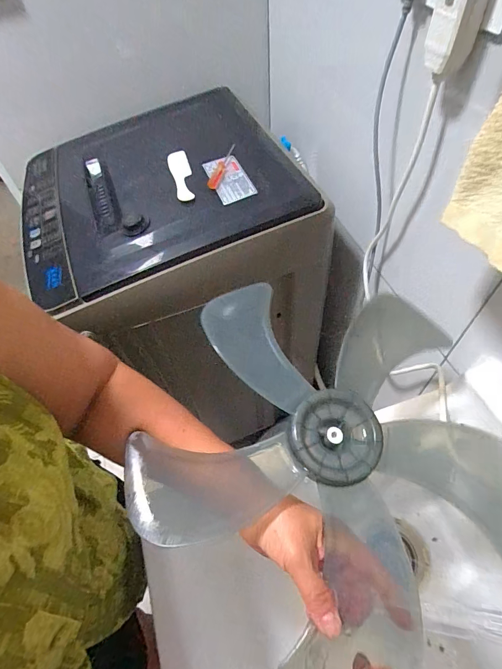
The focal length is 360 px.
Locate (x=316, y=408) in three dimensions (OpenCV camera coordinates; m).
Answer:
(0.064, 0.072, 0.355)

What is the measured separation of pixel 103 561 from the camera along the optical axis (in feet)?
1.245

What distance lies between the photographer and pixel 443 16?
13.85 inches

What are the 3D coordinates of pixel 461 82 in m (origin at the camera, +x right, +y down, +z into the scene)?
(0.226, -0.271, 0.389)

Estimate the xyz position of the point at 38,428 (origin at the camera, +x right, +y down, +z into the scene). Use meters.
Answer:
(-0.159, 0.070, 0.271)

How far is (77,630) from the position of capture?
27.6 centimetres

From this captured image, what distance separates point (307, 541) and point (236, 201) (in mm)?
503

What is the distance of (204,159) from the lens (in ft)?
2.226

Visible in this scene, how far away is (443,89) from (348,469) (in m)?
0.417

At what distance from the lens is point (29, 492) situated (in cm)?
23.4

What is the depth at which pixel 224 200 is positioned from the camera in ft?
2.007

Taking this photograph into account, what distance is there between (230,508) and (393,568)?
5.69 inches

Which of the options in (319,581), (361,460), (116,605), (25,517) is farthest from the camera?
(116,605)

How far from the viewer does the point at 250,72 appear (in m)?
1.032

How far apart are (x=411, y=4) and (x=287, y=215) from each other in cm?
28.0

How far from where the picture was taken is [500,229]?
283mm

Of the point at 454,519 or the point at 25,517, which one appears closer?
the point at 25,517

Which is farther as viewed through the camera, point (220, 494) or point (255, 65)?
point (255, 65)

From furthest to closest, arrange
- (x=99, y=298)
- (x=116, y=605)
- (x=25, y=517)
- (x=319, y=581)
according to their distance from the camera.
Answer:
(x=99, y=298) → (x=116, y=605) → (x=319, y=581) → (x=25, y=517)

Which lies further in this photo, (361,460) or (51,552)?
(361,460)

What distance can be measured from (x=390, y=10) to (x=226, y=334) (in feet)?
2.190

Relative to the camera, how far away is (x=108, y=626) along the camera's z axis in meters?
0.362

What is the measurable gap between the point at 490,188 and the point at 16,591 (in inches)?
17.47
